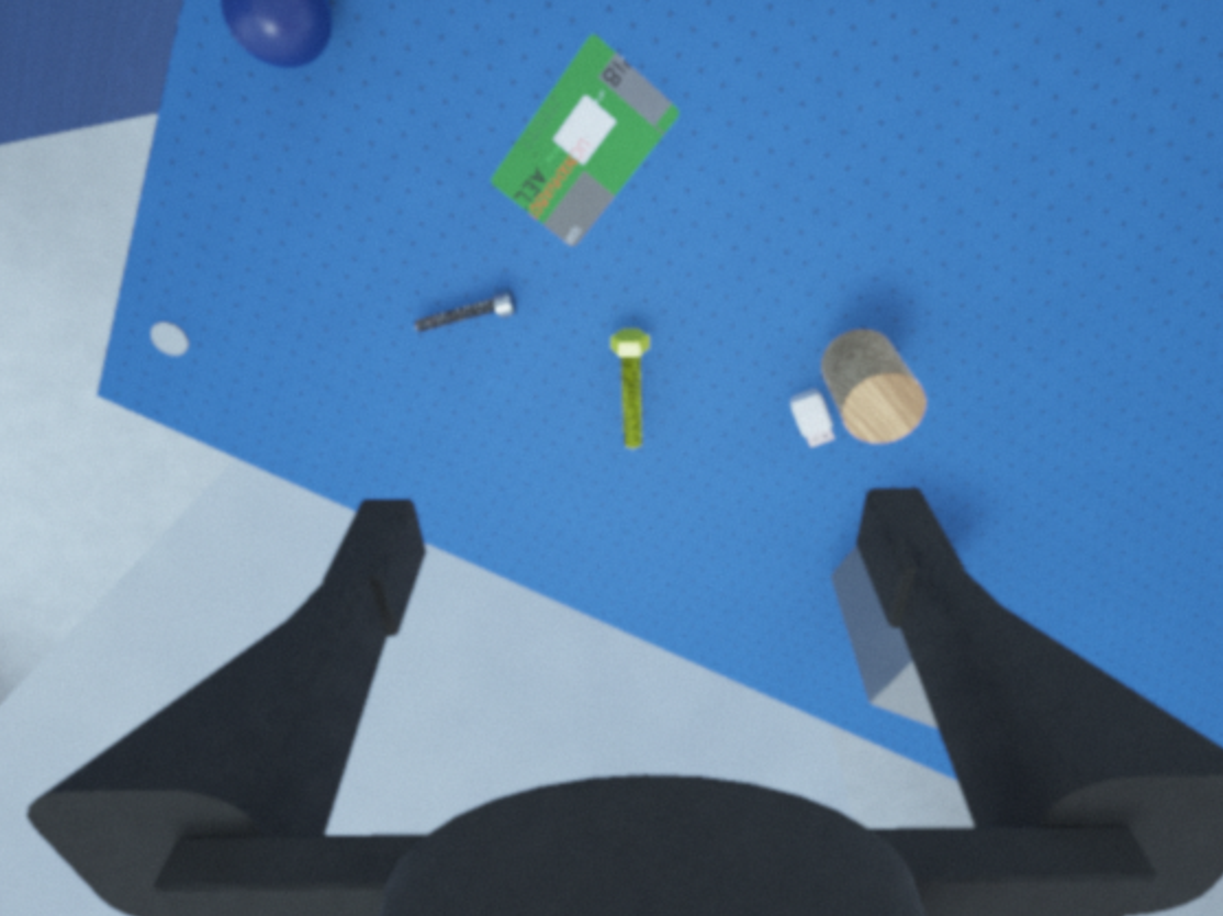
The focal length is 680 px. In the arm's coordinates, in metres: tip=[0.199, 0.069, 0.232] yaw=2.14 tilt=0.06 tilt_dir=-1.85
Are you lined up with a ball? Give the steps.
Ball: at (275, 12)
Going straight down, the gripper lands at: (651, 217)
Error right in the picture ≈ -0.149 m
Error up in the picture ≈ 0.097 m
Picture right, in the arm's axes = (cos(yaw), sin(yaw)) = (cos(2.14), sin(2.14)) = (-0.539, 0.842)
Picture up, in the arm's axes = (-sin(yaw), cos(yaw)) = (-0.842, -0.539)
Move = error right × picture right + error up × picture up = -0.149 × (-0.539, 0.842) + 0.097 × (-0.842, -0.539) = (-0.001, -0.178) m
New position = tip + move = (0.199, 0.069) + (-0.001, -0.178) = (0.198, -0.109) m
Distance to move = √((-0.001)² + (-0.178)²) = 0.178 m
Lined up (within 0.02 m)? 0.178 ≥ 0.02, so no
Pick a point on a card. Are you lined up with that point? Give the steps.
Card: at (585, 141)
Going straight down, the gripper lands at: (651, 217)
Error right in the picture ≈ -0.032 m
Error up in the picture ≈ 0.038 m
Picture right, in the arm's axes = (cos(yaw), sin(yaw)) = (cos(2.14), sin(2.14)) = (-0.539, 0.842)
Picture up, in the arm's axes = (-sin(yaw), cos(yaw)) = (-0.842, -0.539)
Move = error right × picture right + error up × picture up = -0.032 × (-0.539, 0.842) + 0.038 × (-0.842, -0.539) = (-0.015, -0.047) m
New position = tip + move = (0.199, 0.069) + (-0.015, -0.047) = (0.184, 0.022) m
Distance to move = √((-0.015)² + (-0.047)²) = 0.049 m
Lined up (within 0.02 m)? 0.049 ≥ 0.02, so no
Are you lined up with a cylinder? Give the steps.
Cylinder: at (872, 387)
Going straight down, the gripper lands at: (651, 217)
Error right in the picture ≈ 0.108 m
Error up in the picture ≈ -0.071 m
Picture right, in the arm's axes = (cos(yaw), sin(yaw)) = (cos(2.14), sin(2.14)) = (-0.539, 0.842)
Picture up, in the arm's axes = (-sin(yaw), cos(yaw)) = (-0.842, -0.539)
Move = error right × picture right + error up × picture up = 0.108 × (-0.539, 0.842) + (-0.071) × (-0.842, -0.539) = (0.002, 0.129) m
New position = tip + move = (0.199, 0.069) + (0.002, 0.129) = (0.201, 0.198) m
Distance to move = √(0.002² + 0.129²) = 0.129 m
Lined up (within 0.02 m)? 0.129 ≥ 0.02, so no
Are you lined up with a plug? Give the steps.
Plug: at (813, 416)
Going straight down, the gripper lands at: (651, 217)
Error right in the picture ≈ 0.092 m
Error up in the picture ≈ -0.114 m
Picture right, in the arm's axes = (cos(yaw), sin(yaw)) = (cos(2.14), sin(2.14)) = (-0.539, 0.842)
Picture up, in the arm's axes = (-sin(yaw), cos(yaw)) = (-0.842, -0.539)
Move = error right × picture right + error up × picture up = 0.092 × (-0.539, 0.842) + (-0.114) × (-0.842, -0.539) = (0.046, 0.139) m
New position = tip + move = (0.199, 0.069) + (0.046, 0.139) = (0.245, 0.208) m
Distance to move = √(0.046² + 0.139²) = 0.146 m
Lined up (within 0.02 m)? 0.146 ≥ 0.02, so no
